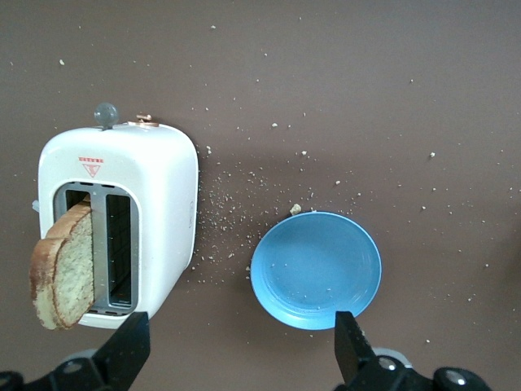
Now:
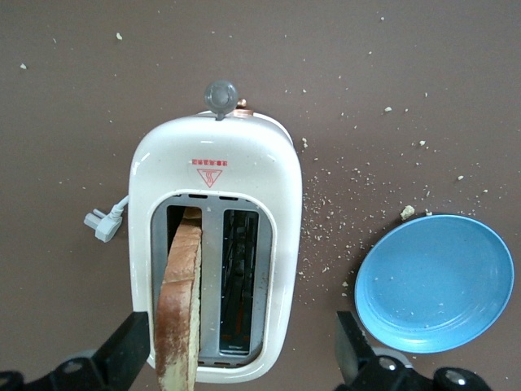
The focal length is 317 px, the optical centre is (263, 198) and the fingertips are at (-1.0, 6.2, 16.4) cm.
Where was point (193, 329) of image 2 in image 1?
[74, 277]
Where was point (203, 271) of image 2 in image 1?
[94, 240]
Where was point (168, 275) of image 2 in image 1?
[49, 234]
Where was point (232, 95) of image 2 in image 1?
[113, 113]
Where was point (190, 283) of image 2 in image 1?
[63, 240]
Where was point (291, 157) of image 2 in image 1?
[157, 158]
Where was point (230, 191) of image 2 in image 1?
[107, 181]
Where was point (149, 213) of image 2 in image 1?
[51, 194]
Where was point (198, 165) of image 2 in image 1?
[83, 161]
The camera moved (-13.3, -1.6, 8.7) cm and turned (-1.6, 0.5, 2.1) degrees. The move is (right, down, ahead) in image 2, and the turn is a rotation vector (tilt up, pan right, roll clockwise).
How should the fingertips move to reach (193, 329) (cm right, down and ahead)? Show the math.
Match in image 1: (74, 277)
Lens distortion: small
Corrected for the turn = (74, 277) rotated by (1.6, -0.5, -2.1) degrees = (74, 275)
Disparity in x = 74 - 193 = -119 px
Pixels from centre = 74 - 263 = -189 px
Depth = (focal length * move right - pixels from centre * move ahead) / disparity = (317 * (-13.3) - (-189) * 8.7) / (-119) = (-4216.1 - (-1644.3)) / (-119) = -2571.8 / (-119) = 21.6 cm
Right of the camera = (x - centre x) * depth / focal length = (193 - 263) * 21.6 / 317 = -4.8 cm
Down from the camera = (y - centre y) * depth / focal length = (329 - 198) * 21.6 / 317 = 8.9 cm
From the fingertips = (right, down, depth) - fingertips = (-4.8, 8.9, 21.6) - (-1.0, 6.2, 16.4) = (-3.8, 2.7, 5.2) cm
Between the fingers? no
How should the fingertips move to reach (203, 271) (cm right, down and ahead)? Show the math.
Match in image 1: (94, 240)
Lens distortion: small
Corrected for the turn = (94, 240) rotated by (1.6, -0.5, -2.1) degrees = (93, 237)
Disparity in x = 93 - 203 = -110 px
Pixels from centre = 93 - 263 = -170 px
Depth = (focal length * move right - pixels from centre * move ahead) / disparity = (317 * (-13.3) - (-170) * 8.7) / (-110) = (-4216.1 - (-1479)) / (-110) = -2737.1 / (-110) = 24.9 cm
Right of the camera = (x - centre x) * depth / focal length = (203 - 263) * 24.9 / 317 = -4.7 cm
Down from the camera = (y - centre y) * depth / focal length = (271 - 198) * 24.9 / 317 = 5.7 cm
From the fingertips = (right, down, depth) - fingertips = (-4.7, 5.7, 24.9) - (-1.0, 6.2, 16.4) = (-3.7, -0.5, 8.5) cm
Between the fingers? no
